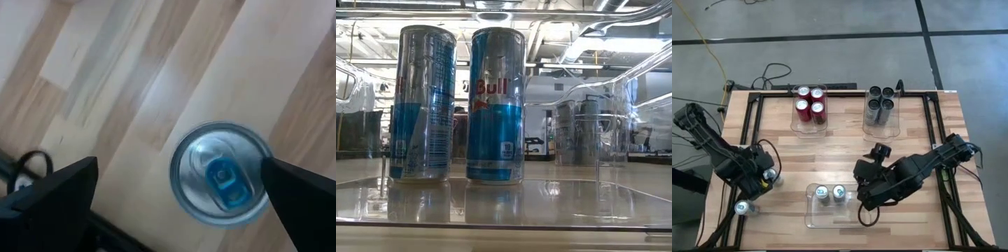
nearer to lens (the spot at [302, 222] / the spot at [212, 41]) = The spot at [302, 222].
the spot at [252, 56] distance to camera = 23.2 centimeters.
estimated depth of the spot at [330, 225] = 7.0 centimeters.
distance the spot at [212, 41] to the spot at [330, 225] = 20.4 centimeters.
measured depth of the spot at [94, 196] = 26.0 centimeters.
